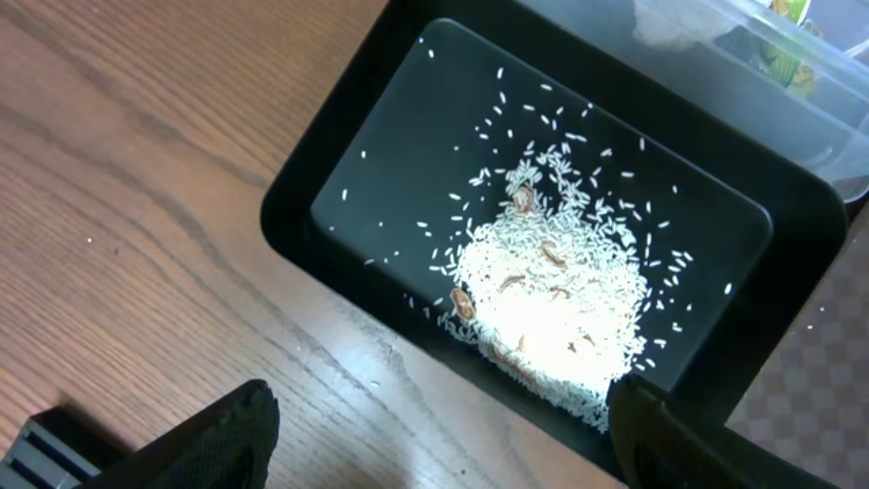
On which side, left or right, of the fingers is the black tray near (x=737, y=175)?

right

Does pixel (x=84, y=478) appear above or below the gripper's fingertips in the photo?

below

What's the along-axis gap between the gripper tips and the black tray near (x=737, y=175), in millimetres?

about 176 mm

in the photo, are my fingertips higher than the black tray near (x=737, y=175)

no

